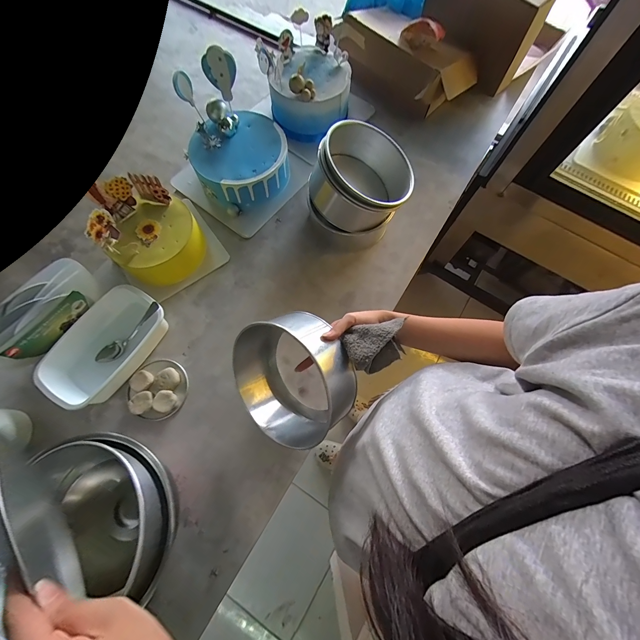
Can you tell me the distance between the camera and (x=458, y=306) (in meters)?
1.321

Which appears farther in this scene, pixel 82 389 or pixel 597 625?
pixel 82 389

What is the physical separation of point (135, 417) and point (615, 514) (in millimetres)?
642

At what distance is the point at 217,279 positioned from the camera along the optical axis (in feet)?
2.151

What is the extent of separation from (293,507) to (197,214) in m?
1.058

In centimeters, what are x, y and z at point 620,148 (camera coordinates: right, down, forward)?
(81.6, -46.6, 80.8)

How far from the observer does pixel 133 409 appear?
1.822ft

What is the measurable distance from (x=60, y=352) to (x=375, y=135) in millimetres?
750

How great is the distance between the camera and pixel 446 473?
0.803ft

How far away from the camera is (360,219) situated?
1.878 feet

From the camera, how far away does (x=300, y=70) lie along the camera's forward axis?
65.5 cm

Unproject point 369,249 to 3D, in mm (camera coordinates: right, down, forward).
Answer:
(113, -161, 679)

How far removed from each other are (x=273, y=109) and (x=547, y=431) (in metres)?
0.874

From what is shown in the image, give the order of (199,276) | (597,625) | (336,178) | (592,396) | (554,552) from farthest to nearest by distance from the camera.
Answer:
(199,276), (336,178), (592,396), (554,552), (597,625)

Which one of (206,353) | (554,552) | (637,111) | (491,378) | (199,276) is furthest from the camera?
(637,111)

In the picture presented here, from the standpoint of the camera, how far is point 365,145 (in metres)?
0.623

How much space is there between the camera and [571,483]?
0.159 metres

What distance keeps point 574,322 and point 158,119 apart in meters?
2.233

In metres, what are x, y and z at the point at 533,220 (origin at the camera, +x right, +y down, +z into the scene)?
(0.627, -0.291, 0.875)

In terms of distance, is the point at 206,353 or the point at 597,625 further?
the point at 206,353

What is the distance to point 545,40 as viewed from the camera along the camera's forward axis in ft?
2.987

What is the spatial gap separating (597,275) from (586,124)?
45.3 cm

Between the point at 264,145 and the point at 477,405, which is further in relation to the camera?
the point at 264,145
